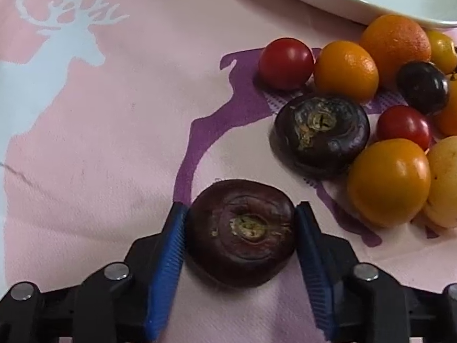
Q1. First claim: the small red tomato seen at (286, 60) is closer to the camera than the dark fruit seen at (240, 223). Second claim: the dark fruit seen at (240, 223) is closer to the camera than the small red tomato seen at (286, 60). Which should be rejected, the second claim or the first claim?
A1. the first claim

Q2. Suppose you list the objects from nearest to farthest relative to the camera. Is the small red tomato seen at (286, 60) listed later than the dark fruit seen at (240, 223)?
A2. yes

